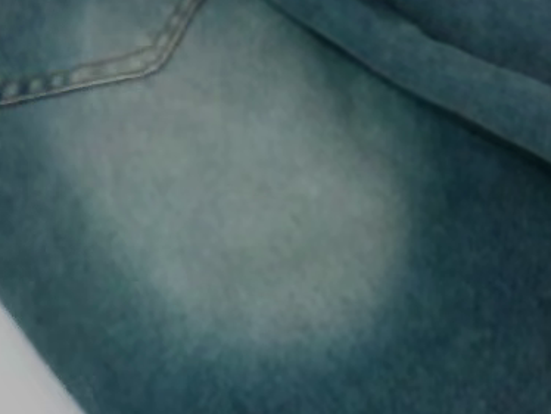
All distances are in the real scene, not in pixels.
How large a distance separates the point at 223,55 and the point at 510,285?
0.412 feet

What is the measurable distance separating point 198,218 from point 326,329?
0.184ft

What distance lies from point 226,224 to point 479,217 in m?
0.075

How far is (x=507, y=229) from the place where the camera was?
0.242 m

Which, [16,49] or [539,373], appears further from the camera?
[16,49]

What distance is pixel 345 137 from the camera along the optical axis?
27.2 centimetres

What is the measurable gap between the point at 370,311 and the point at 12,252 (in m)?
0.117

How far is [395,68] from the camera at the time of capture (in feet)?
0.895

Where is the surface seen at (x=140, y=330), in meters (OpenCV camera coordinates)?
(-0.039, 0.036, 0.257)

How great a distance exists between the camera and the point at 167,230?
10.72 inches

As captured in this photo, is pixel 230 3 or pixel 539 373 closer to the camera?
pixel 539 373

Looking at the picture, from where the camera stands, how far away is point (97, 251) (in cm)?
27.4

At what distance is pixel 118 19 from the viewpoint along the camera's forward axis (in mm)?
319

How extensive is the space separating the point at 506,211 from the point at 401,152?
0.037 metres

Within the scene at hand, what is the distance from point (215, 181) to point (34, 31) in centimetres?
9.9

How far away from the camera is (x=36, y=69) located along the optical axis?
0.316 m

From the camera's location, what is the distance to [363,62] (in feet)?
0.930

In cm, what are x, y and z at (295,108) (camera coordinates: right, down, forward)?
(0.6, -3.1, 28.3)

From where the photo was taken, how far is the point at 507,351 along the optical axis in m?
0.227

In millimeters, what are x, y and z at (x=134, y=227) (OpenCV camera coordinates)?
(-43, 6, 275)
